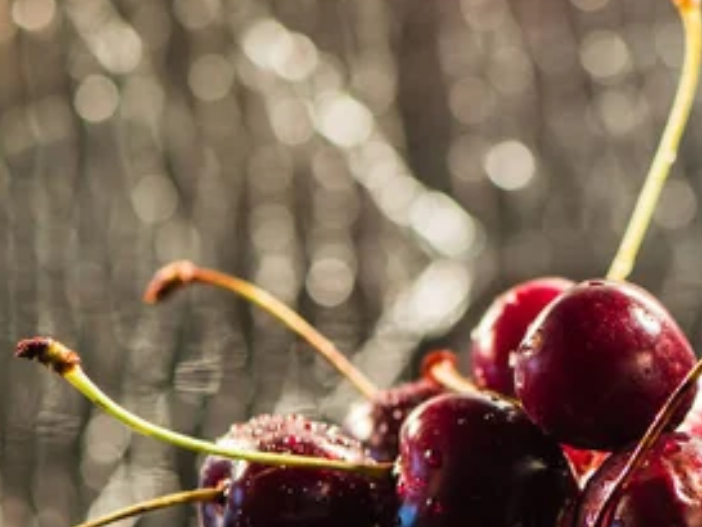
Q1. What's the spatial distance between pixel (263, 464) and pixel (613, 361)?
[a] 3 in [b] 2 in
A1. [b] 2 in

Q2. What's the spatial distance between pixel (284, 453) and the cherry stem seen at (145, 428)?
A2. 1 in

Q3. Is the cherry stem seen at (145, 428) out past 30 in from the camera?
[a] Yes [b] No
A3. [b] No

